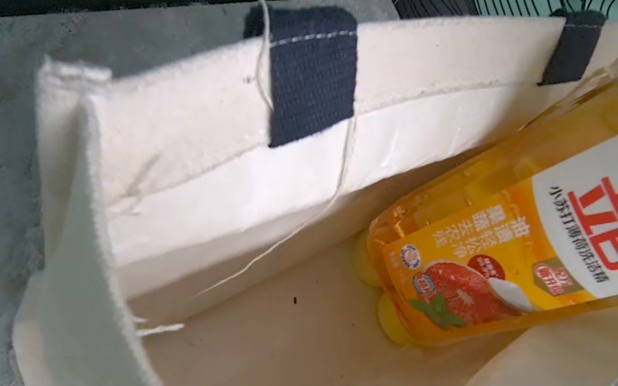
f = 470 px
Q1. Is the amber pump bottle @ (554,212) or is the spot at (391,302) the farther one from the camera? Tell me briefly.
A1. The spot at (391,302), I'd say.

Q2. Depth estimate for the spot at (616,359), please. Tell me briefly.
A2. 210 millimetres.

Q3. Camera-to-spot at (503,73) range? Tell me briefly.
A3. Roughly 225 millimetres from the viewpoint.

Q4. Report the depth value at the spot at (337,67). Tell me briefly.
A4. 150 millimetres from the camera.

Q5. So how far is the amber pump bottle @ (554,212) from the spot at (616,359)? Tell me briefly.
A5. Straight line: 70 millimetres.

